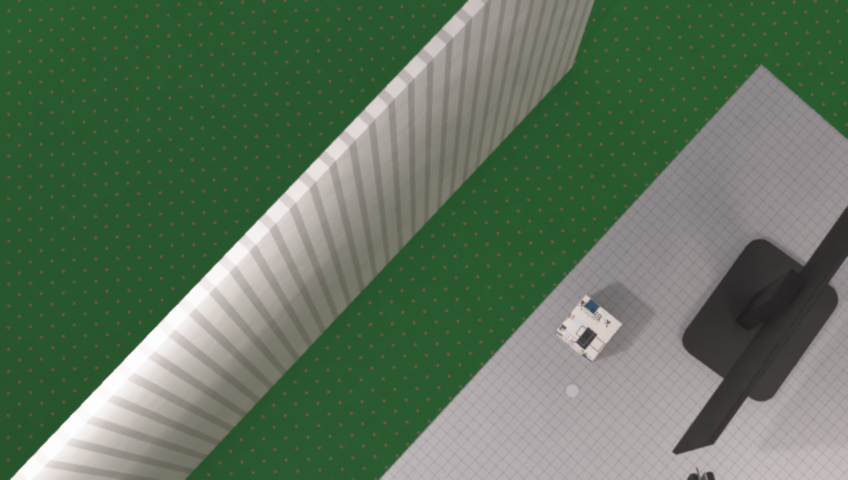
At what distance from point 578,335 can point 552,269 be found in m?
0.939

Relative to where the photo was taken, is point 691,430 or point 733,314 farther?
point 733,314

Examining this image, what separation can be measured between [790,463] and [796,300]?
15.52 inches

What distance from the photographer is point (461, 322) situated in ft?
11.602

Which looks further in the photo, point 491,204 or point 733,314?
point 491,204

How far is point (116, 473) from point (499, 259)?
3.589 ft

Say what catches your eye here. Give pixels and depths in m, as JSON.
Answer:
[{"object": "monitor", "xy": [745, 317], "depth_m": 2.608}]

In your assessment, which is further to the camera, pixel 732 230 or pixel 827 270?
pixel 732 230

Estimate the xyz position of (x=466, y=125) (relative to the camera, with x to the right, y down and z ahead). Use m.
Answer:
(0.076, -0.203, 3.030)

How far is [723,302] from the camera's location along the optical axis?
2685 millimetres

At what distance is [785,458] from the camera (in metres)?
2.655

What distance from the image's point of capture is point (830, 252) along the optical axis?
2.379 m

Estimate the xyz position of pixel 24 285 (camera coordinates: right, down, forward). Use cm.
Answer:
(-83.1, 9.5, 354.6)

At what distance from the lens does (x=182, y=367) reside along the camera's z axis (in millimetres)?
2527

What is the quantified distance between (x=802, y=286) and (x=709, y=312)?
0.938ft

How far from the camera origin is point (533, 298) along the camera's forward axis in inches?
139.57

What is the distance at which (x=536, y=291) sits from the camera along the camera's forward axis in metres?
3.548

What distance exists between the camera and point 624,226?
2715mm
